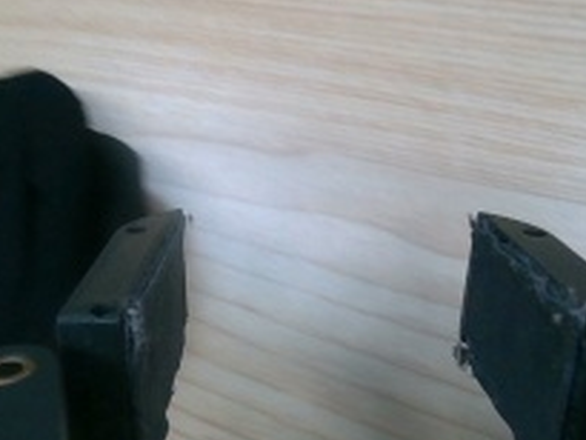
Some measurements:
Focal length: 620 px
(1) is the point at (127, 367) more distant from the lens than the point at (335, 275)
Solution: nope
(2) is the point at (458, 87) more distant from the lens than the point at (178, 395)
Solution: yep
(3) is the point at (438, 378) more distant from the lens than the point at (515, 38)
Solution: nope
